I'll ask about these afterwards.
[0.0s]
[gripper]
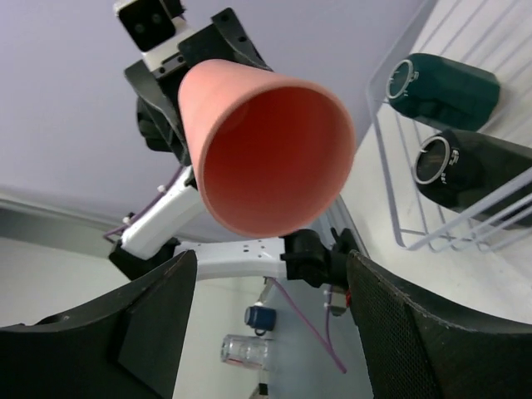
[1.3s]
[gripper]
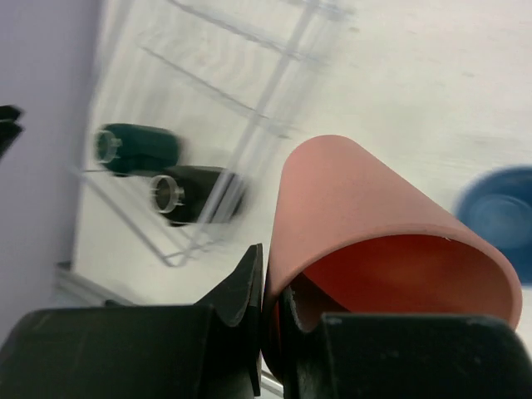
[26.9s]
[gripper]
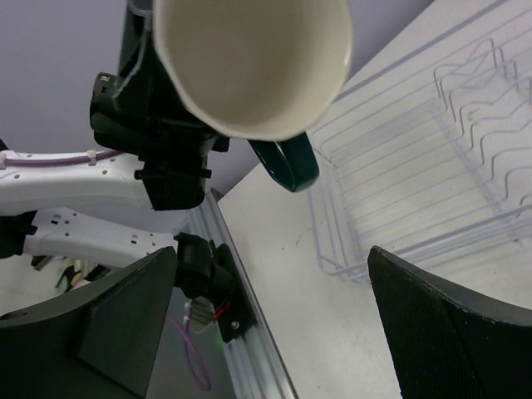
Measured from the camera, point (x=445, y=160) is 49.5 cm away.
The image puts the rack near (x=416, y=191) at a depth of 49.7 cm.
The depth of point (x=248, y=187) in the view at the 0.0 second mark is 20.4 cm.
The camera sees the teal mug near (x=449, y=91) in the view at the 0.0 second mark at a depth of 36.7 cm.
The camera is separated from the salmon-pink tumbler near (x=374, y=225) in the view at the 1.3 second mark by 9.1 cm.
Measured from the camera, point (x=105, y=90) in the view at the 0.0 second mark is 67.0 cm away.
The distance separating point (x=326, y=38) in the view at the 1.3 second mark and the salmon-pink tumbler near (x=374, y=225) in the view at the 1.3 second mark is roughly 42.0 cm.
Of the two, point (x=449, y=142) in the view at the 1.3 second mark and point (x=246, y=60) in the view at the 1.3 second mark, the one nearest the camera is point (x=449, y=142) in the view at the 1.3 second mark.
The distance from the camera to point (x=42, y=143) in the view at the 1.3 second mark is 67.7 cm.
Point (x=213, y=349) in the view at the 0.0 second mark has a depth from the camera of 254.5 cm.
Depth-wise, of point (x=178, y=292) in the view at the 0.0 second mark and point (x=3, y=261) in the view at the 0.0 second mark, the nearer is point (x=178, y=292) in the view at the 0.0 second mark.
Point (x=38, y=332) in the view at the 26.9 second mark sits 6.2 cm from the camera.
